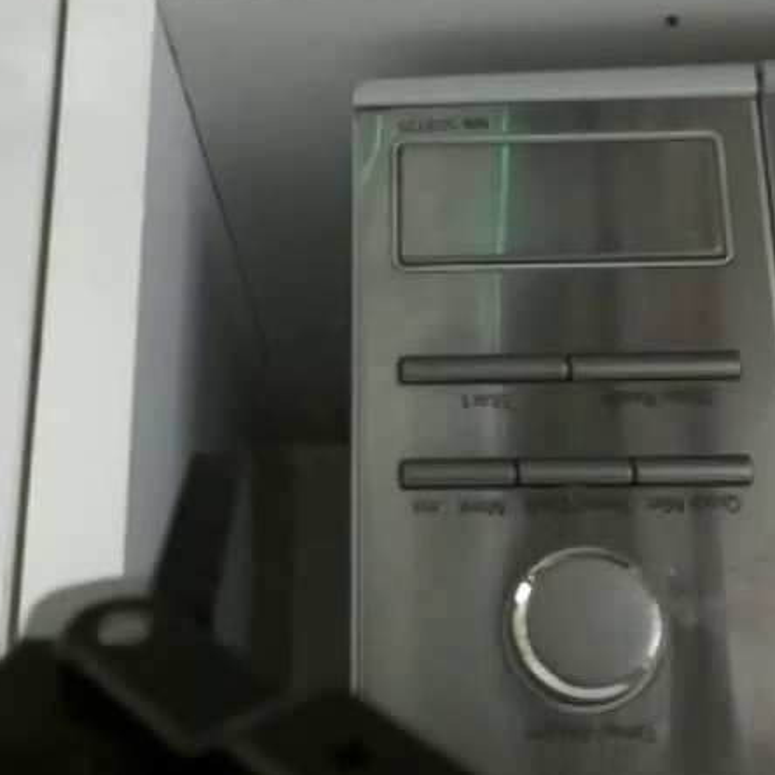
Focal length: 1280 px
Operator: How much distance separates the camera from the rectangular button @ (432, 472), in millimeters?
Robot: Estimated at 249 millimeters.
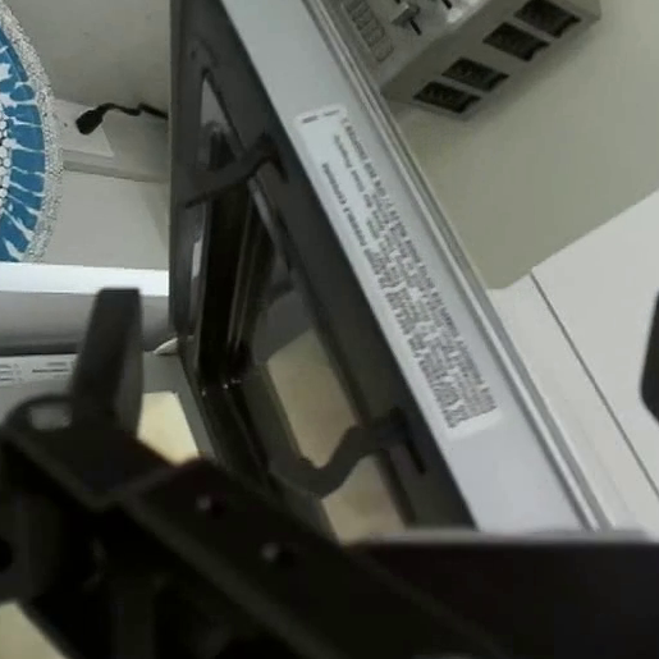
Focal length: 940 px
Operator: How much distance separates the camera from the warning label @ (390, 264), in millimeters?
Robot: Estimated at 252 millimeters.
